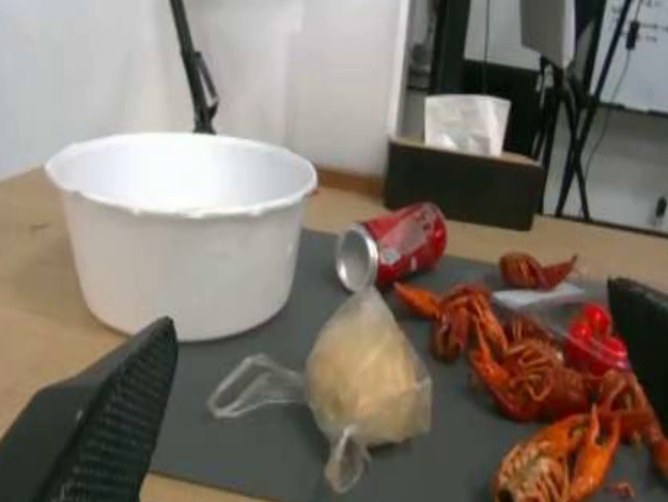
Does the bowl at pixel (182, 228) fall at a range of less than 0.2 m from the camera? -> no
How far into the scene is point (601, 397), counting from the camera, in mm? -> about 393 mm
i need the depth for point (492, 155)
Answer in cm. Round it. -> about 77 cm
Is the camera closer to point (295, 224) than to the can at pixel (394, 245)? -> yes
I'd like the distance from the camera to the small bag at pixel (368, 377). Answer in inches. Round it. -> about 13 in
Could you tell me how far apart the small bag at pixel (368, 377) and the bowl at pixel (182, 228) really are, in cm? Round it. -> about 16 cm
